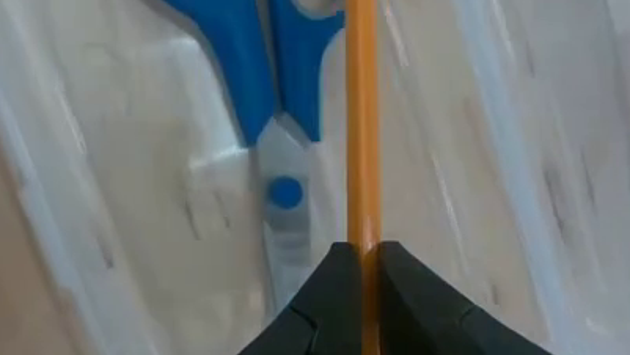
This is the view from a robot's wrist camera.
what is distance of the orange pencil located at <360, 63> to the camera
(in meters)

0.119 meters

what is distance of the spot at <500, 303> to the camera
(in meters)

0.200 meters

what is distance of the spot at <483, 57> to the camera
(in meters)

0.196 meters

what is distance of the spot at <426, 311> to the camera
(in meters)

0.074 meters

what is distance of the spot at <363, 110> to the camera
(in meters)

0.117 meters

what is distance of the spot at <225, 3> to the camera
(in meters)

0.149 meters

